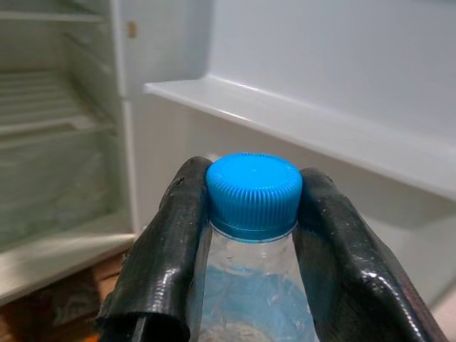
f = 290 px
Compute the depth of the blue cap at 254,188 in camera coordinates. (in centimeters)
7.5 centimeters
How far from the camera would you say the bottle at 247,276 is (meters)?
0.091 meters
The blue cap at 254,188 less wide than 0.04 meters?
Yes
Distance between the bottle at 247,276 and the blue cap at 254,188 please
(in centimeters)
3.3 centimeters
